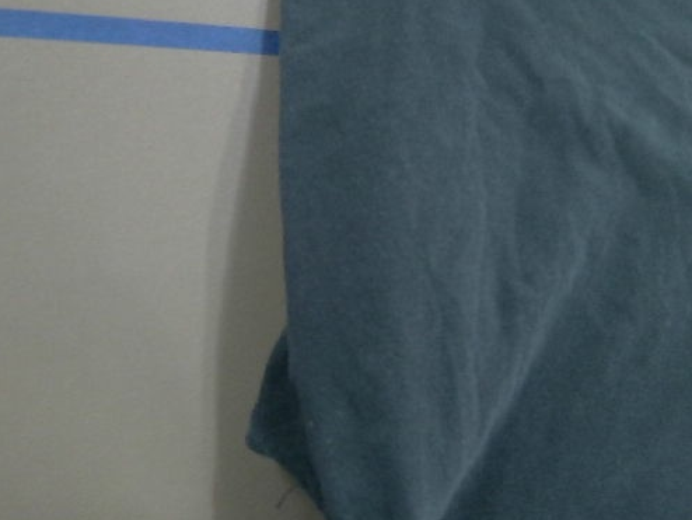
* **point (587, 83) z distance from camera:** 24.9 centimeters
* **camera range to point (93, 450):** 16.5 centimeters
* **point (329, 325) depth (from camera):** 18.5 centimeters
